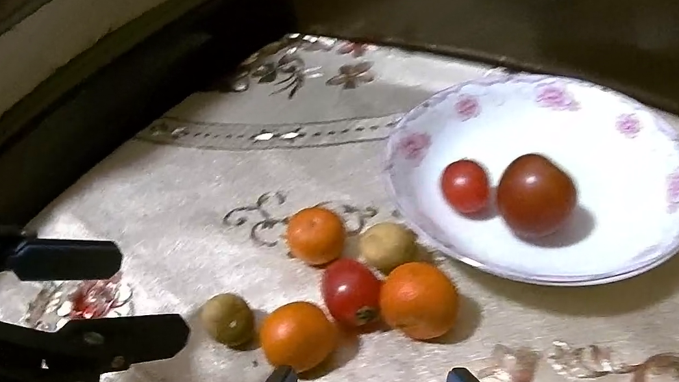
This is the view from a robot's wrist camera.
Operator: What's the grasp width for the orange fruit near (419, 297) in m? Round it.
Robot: 0.03 meters
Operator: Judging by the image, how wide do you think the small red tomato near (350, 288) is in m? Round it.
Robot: About 0.03 meters, judging by the image.
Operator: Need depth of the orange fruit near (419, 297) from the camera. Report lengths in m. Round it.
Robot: Looks like 0.20 meters.
